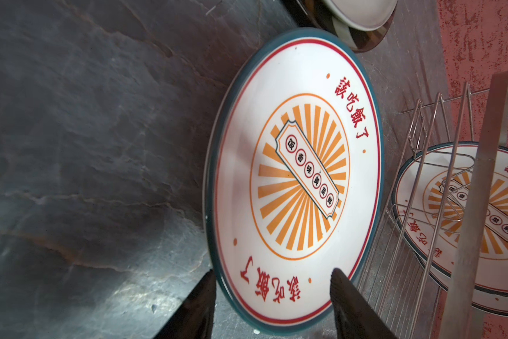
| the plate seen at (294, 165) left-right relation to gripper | Right |
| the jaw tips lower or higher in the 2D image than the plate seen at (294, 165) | Lower |
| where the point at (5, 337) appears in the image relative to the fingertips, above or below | Below |
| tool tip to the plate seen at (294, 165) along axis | 8cm |
